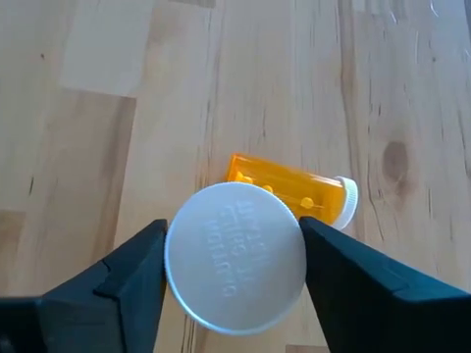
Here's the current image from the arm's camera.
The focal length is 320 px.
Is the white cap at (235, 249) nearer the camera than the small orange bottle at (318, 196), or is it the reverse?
white cap
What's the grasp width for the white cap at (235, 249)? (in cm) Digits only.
4.2
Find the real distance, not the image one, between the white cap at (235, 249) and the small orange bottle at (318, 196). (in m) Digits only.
0.083
